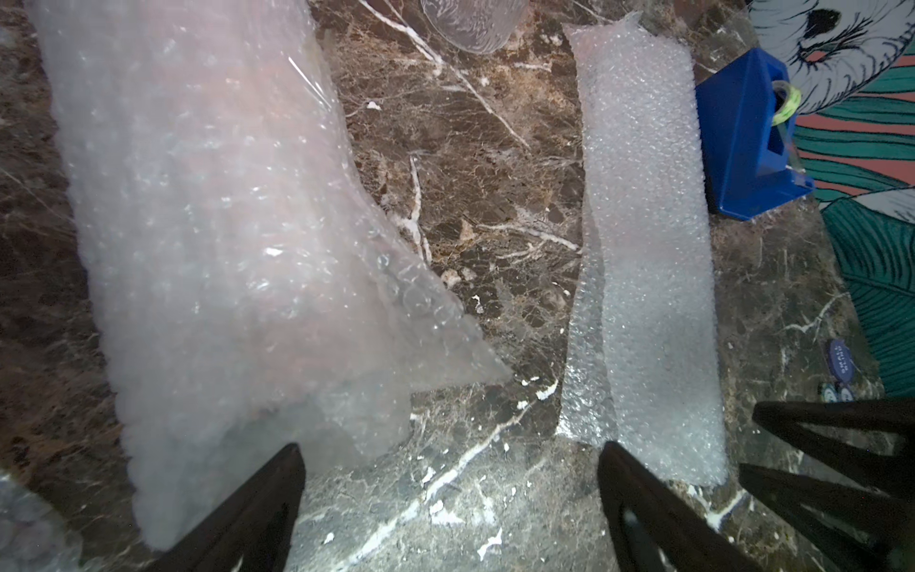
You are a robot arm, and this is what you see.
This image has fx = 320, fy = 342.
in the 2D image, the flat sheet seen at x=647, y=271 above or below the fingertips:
Above
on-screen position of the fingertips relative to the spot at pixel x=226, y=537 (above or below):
Above
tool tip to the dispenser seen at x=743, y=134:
434 mm
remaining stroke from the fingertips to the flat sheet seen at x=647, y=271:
202 mm
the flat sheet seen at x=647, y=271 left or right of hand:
Right
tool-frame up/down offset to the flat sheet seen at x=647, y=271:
40 mm down
